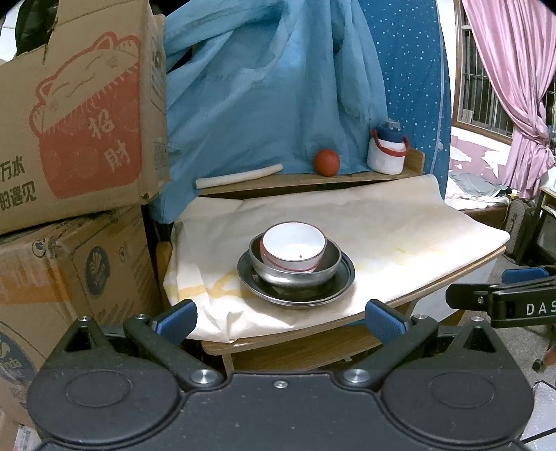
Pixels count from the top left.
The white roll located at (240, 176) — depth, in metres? From the lens, the white roll located at (240, 176) is about 0.624 m away.
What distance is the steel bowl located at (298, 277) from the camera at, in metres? In camera coordinates, the steel bowl located at (298, 277) has a depth of 0.343 m.
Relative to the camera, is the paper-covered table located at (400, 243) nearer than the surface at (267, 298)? no
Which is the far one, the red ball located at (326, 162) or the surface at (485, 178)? When the red ball located at (326, 162) and the surface at (485, 178) are compared by camera distance, the farther is the surface at (485, 178).
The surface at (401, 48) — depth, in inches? The surface at (401, 48) is at a depth of 24.0 in.
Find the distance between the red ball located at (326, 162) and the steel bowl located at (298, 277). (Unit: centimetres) A straight line from the red ball located at (326, 162) to the steel bowl located at (298, 277) would be 42.4 cm long.
